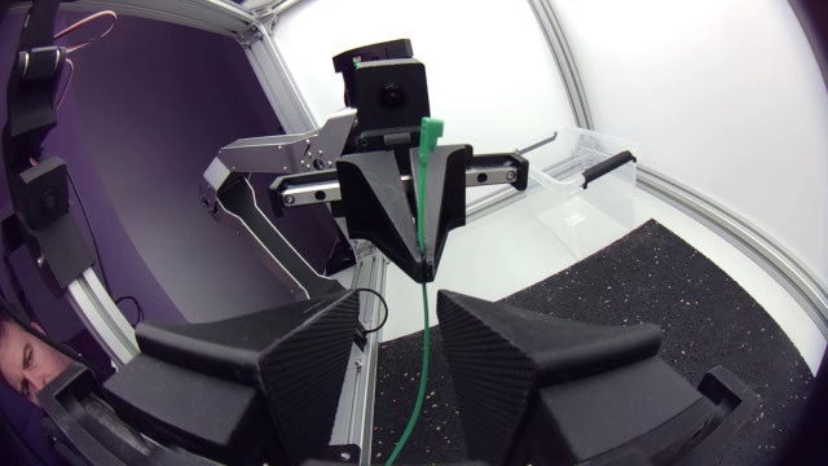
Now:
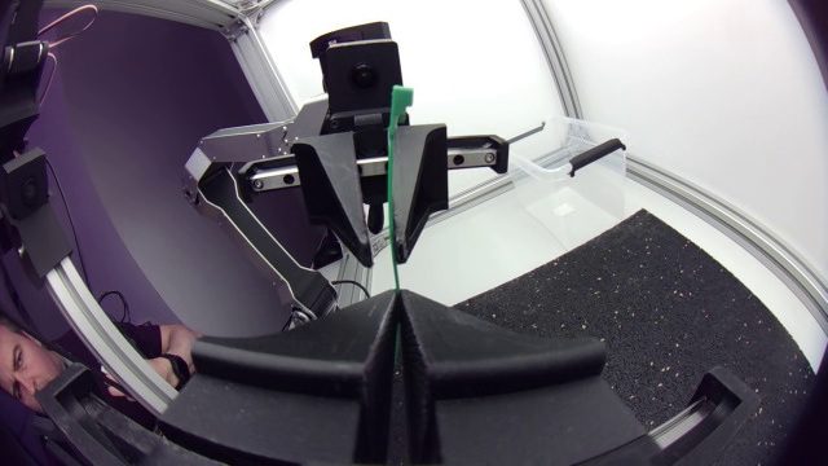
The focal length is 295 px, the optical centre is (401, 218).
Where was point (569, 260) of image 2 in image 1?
[581, 270]
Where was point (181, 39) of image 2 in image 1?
[193, 44]
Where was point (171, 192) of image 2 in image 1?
[182, 196]
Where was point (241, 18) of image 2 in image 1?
[255, 25]
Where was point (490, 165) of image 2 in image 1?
[511, 182]
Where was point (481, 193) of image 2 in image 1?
[493, 202]
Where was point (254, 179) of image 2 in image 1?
[285, 194]
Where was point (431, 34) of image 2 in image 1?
[444, 43]
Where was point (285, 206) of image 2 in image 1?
[299, 214]
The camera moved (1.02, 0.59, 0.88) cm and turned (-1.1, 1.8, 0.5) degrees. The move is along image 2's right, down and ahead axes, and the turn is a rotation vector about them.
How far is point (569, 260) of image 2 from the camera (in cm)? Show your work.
In image 1: (581, 270)
Lens distortion: too large to triangulate
Estimated depth ≈ 43.4 cm
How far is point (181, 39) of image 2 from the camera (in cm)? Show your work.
In image 1: (193, 44)
Lens distortion: too large to triangulate
Estimated depth ≈ 152.4 cm
